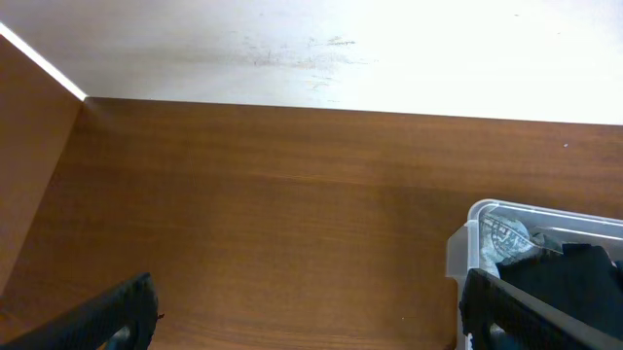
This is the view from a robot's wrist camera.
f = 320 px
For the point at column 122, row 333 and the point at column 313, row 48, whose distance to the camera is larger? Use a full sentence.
When the point at column 122, row 333 and the point at column 313, row 48 are compared by camera distance, the farther is the point at column 313, row 48.
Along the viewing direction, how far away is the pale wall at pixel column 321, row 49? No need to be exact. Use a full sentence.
The pale wall at pixel column 321, row 49 sits 46 centimetres from the camera.
